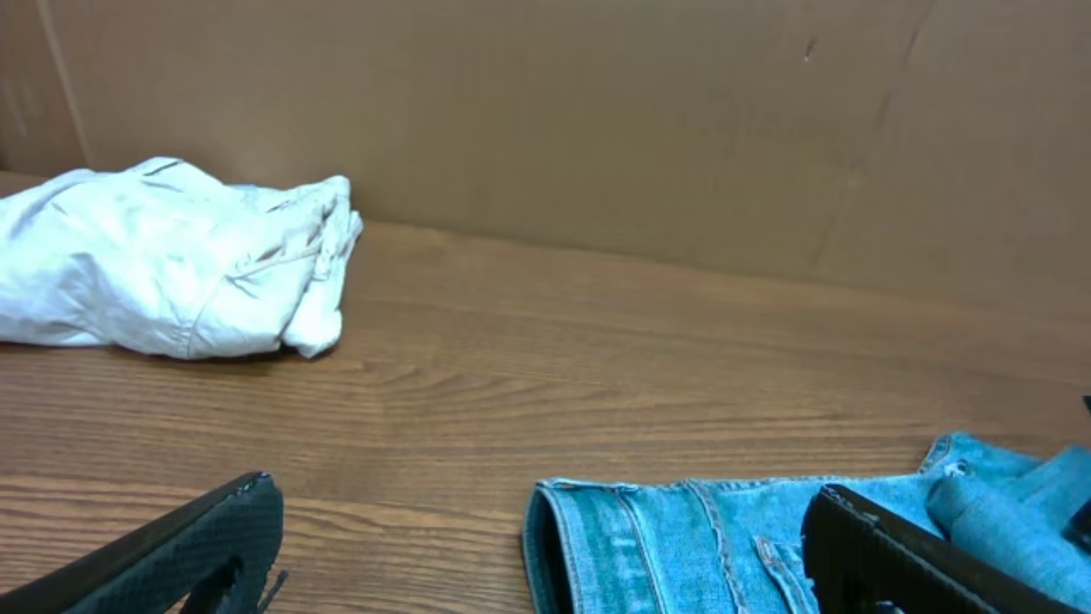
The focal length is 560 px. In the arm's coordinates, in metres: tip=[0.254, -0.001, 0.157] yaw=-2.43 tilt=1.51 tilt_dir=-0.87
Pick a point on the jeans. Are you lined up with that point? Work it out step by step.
Jeans: at (684, 546)
Where the gripper would land if lowered straight down: below the image
Offset right in the image ≈ 0.087 m
Offset up in the image ≈ 0.101 m
Image right, in the arm's axes = (cos(yaw), sin(yaw)) = (cos(-2.43), sin(-2.43)) = (-0.757, -0.653)
Image up, in the arm's axes = (-sin(yaw), cos(yaw)) = (0.653, -0.757)
Move = offset right × image right + offset up × image up = 0.087 × (-0.757, -0.653) + 0.101 × (0.653, -0.757) = (0.000, -0.133) m
Goal = tip + move = (0.254, -0.001) + (0.000, -0.133) = (0.254, -0.134) m
Length of the move = √(0.000² + (-0.133)²) = 0.133 m
Lined up (within 0.02 m)? 0.133 ≥ 0.02, so no
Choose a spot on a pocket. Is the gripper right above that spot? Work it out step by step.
Pocket: at (781, 555)
Where the gripper would land if lowered straight down: below the image
Offset right in the image ≈ 0.144 m
Offset up in the image ≈ 0.111 m
Image right, in the arm's axes = (cos(yaw), sin(yaw)) = (cos(-2.43), sin(-2.43)) = (-0.757, -0.653)
Image up, in the arm's axes = (-sin(yaw), cos(yaw)) = (0.653, -0.757)
Move = offset right × image right + offset up × image up = 0.144 × (-0.757, -0.653) + 0.111 × (0.653, -0.757) = (-0.037, -0.178) m
Goal = tip + move = (0.254, -0.001) + (-0.037, -0.178) = (0.217, -0.179) m
Length of the move = √((-0.037)² + (-0.178)²) = 0.182 m
Lined up (within 0.02 m)? 0.182 ≥ 0.02, so no
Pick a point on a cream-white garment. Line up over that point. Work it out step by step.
Cream-white garment: at (167, 263)
Where the gripper would land if lowered straight down: below the image
Offset right in the image ≈ -0.234 m
Offset up in the image ≈ 0.262 m
Image right, in the arm's axes = (cos(yaw), sin(yaw)) = (cos(-2.43), sin(-2.43)) = (-0.757, -0.653)
Image up, in the arm's axes = (-sin(yaw), cos(yaw)) = (0.653, -0.757)
Move = offset right × image right + offset up × image up = -0.234 × (-0.757, -0.653) + 0.262 × (0.653, -0.757) = (0.348, -0.046) m
Goal = tip + move = (0.254, -0.001) + (0.348, -0.046) = (0.602, -0.047) m
Length of the move = √(0.348² + (-0.046)²) = 0.351 m
Lined up to begin with (within 0.02 m)? 0.351 ≥ 0.02, so no
